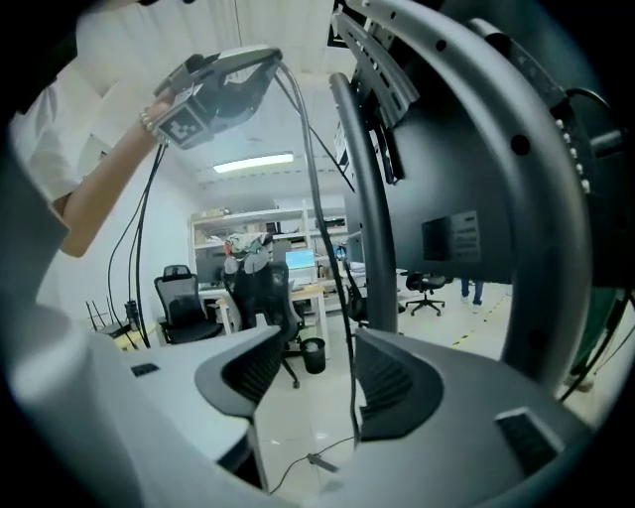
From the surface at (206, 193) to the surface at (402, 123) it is 145.0 in.
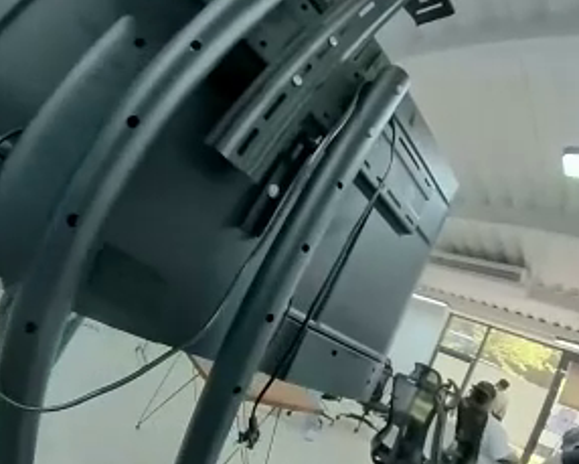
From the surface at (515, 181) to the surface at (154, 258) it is 115.0 in.
